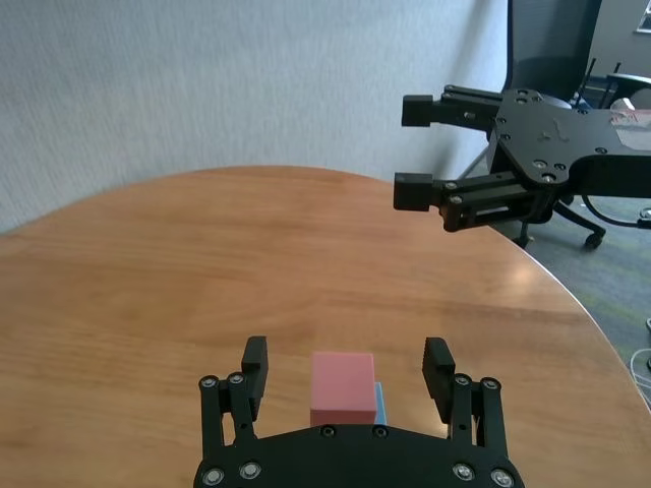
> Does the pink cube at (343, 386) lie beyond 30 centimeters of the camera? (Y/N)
N
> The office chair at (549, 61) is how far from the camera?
166.4 centimeters
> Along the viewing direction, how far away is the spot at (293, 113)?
74.4 centimeters
